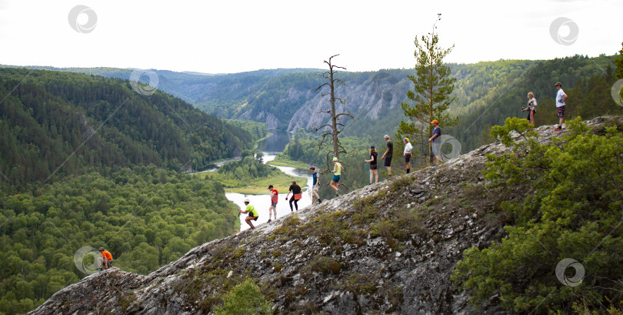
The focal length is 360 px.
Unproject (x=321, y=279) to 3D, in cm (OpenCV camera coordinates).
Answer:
(37, 430, 1266)

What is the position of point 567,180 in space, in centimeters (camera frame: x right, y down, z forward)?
(619, 56, 866)

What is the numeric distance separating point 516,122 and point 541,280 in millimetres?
4310

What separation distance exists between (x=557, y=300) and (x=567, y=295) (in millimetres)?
255

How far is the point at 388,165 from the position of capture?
61.7ft

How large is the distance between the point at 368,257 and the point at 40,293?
72393 mm

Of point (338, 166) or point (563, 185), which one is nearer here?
point (563, 185)

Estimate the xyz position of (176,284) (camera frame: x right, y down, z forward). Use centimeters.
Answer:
(-587, 552, 1555)

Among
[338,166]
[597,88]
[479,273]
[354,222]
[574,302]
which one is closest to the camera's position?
[574,302]

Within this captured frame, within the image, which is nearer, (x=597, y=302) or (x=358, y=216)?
(x=597, y=302)

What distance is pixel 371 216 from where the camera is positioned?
1470 cm

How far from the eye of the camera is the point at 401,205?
48.2ft

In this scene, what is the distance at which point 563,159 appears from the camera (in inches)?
351

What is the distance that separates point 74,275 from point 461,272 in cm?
7206

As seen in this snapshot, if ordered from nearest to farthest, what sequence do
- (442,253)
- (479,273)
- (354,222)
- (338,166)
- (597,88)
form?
(479,273) < (442,253) < (354,222) < (338,166) < (597,88)

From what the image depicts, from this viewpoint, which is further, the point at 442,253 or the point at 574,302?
the point at 442,253

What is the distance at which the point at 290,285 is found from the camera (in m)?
13.1

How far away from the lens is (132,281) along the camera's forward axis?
17.6 m

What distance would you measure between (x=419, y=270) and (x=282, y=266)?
17.8 ft

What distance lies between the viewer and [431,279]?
10.9 meters

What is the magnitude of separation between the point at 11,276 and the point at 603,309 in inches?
3368

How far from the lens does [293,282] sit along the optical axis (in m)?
13.1

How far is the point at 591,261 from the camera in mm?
7754
